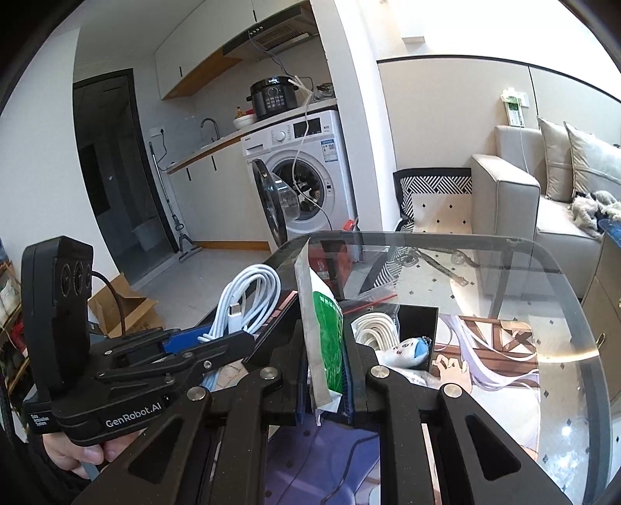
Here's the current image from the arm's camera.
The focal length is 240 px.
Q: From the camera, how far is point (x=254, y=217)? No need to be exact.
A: That's 5 ft.
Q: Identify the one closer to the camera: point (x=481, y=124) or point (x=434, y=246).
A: Looks like point (x=434, y=246).
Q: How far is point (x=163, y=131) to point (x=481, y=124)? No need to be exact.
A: They're about 9 ft apart.
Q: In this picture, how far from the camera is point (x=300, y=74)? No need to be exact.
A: Point (x=300, y=74) sits about 4 ft away.
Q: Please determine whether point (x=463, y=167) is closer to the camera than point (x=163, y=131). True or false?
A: true
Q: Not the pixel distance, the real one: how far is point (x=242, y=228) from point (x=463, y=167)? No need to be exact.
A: 5 ft
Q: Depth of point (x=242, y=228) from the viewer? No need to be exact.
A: Approximately 6 ft.
